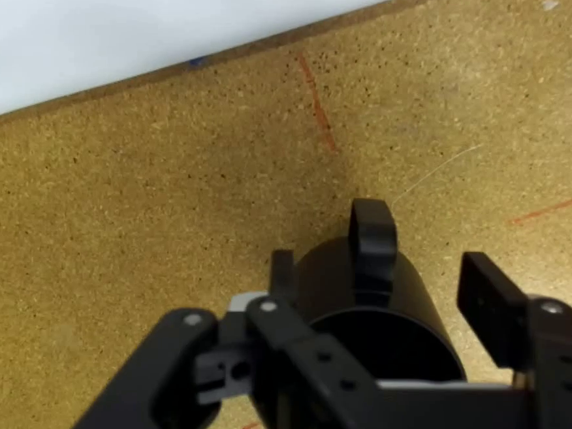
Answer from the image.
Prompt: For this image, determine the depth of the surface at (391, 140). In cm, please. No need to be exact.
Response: 27 centimeters

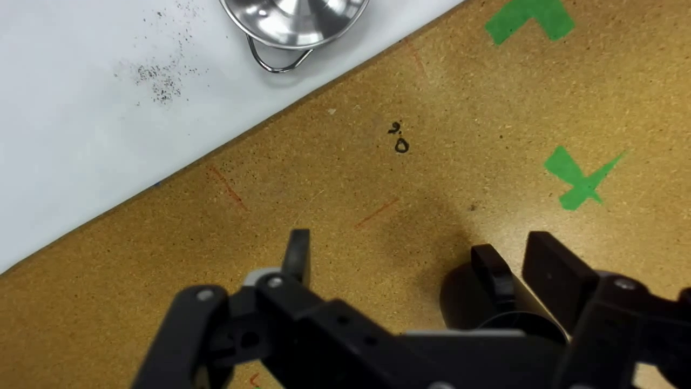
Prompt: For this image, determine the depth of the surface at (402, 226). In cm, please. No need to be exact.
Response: 40 centimeters

